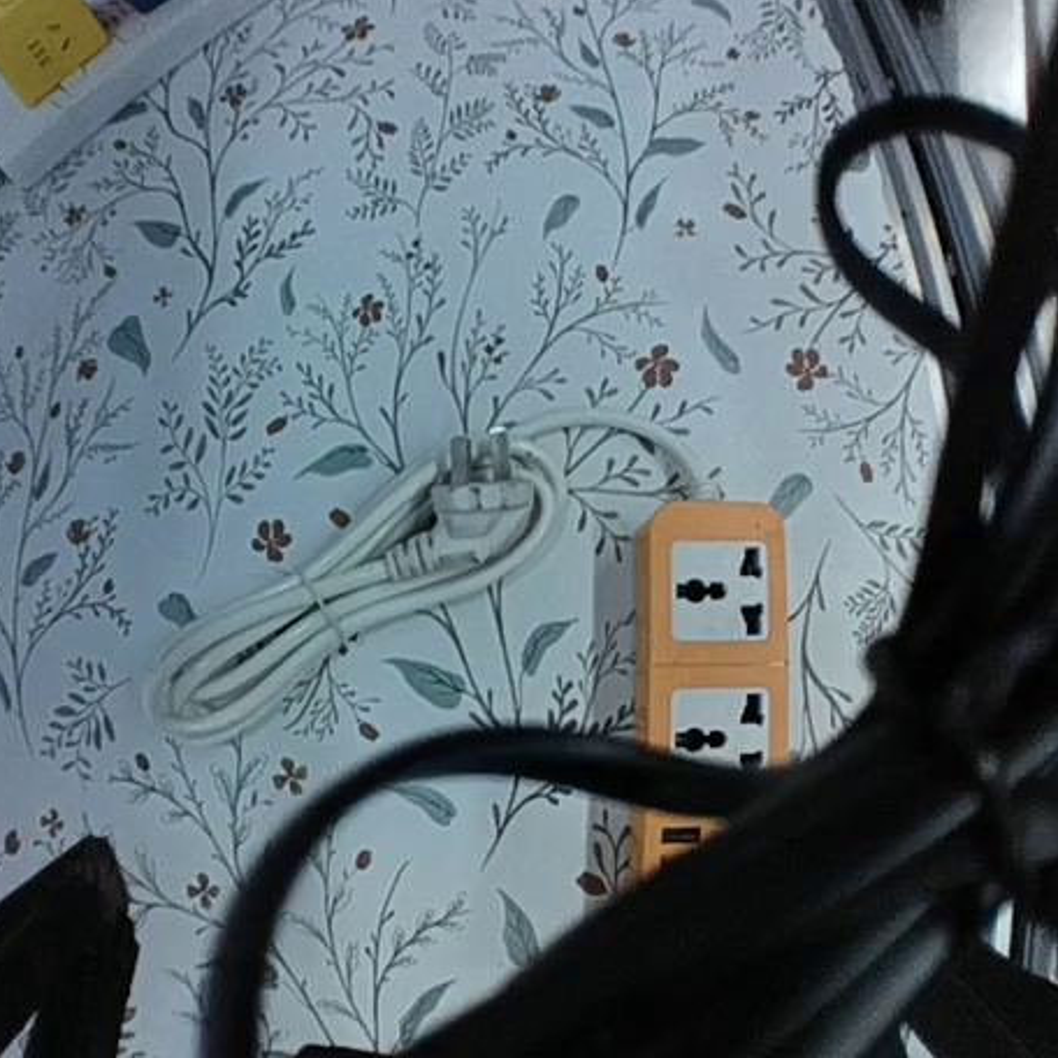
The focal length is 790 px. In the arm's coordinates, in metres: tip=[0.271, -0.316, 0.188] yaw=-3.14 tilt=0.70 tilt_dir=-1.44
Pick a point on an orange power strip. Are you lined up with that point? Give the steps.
Orange power strip: at (713, 558)
Going straight down, the gripper lands at: (518, 766)
Offset right in the image: about 0.067 m
Offset up in the image: about 0.071 m
Image right, in the arm's axes = (cos(yaw), sin(yaw)) = (cos(-3.14), sin(-3.14)) = (-1.000, -0.002)
Image up, in the arm's axes = (-sin(yaw), cos(yaw)) = (0.002, -1.000)
Move = offset right * image right + offset up * image up = 0.067 * (-1.000, -0.002) + 0.071 * (0.002, -1.000) = (-0.067, -0.071) m
Goal = tip + move = (0.271, -0.316) + (-0.067, -0.071) = (0.204, -0.387) m
Distance to move = sqrt((-0.067)^2 + (-0.071)^2) = 0.098 m
Lined up (within 0.02 m)? 0.098 >= 0.02, so no
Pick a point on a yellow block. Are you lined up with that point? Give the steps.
Yellow block: at (33, 24)
Going straight down, the gripper lands at: (518, 766)
Offset right in the image: about -0.235 m
Offset up in the image: about 0.336 m
Image right, in the arm's axes = (cos(yaw), sin(yaw)) = (cos(-3.14), sin(-3.14)) = (-1.000, -0.002)
Image up, in the arm's axes = (-sin(yaw), cos(yaw)) = (0.002, -1.000)
Move = offset right * image right + offset up * image up = -0.235 * (-1.000, -0.002) + 0.336 * (0.002, -1.000) = (0.236, -0.336) m
Goal = tip + move = (0.271, -0.316) + (0.236, -0.336) = (0.507, -0.652) m
Distance to move = sqrt(0.236^2 + (-0.336)^2) = 0.411 m
Lined up (within 0.02 m)? 0.411 >= 0.02, so no
